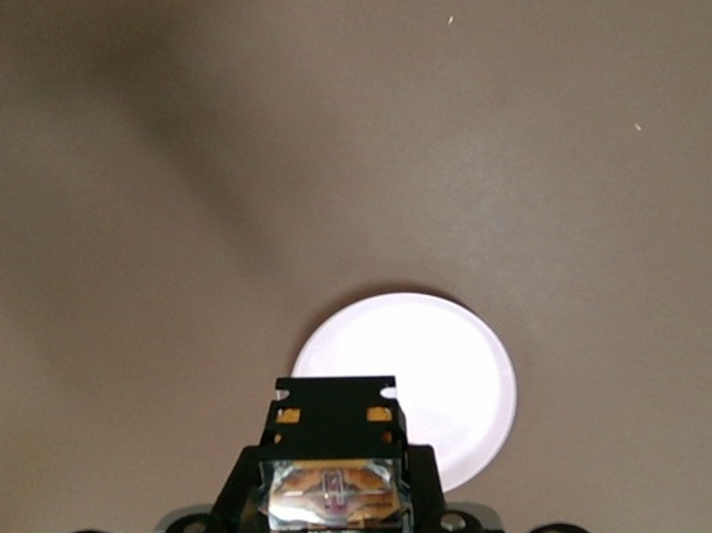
viewer distance to the point at (490, 59)	17.0 in.
the point at (378, 494) distance from lens	5.4 in.
the point at (159, 175) minus the point at (345, 407) depth	11.7 in.
the point at (510, 172) z-depth	17.7 in.
the point at (706, 243) distance from lens	18.2 in.
